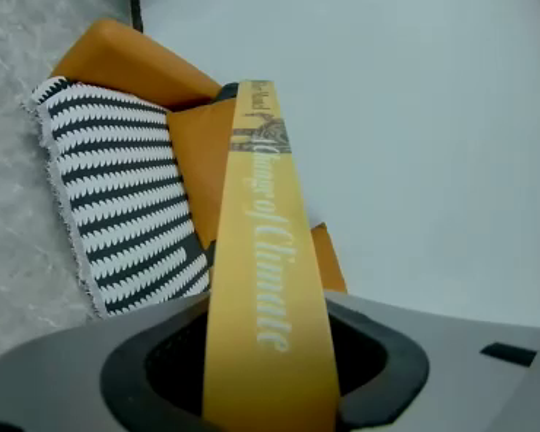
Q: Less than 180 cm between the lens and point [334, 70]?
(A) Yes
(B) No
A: A
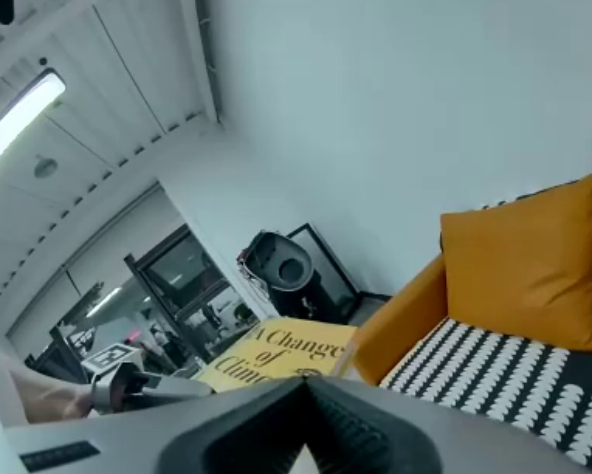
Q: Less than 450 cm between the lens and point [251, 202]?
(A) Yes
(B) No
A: A
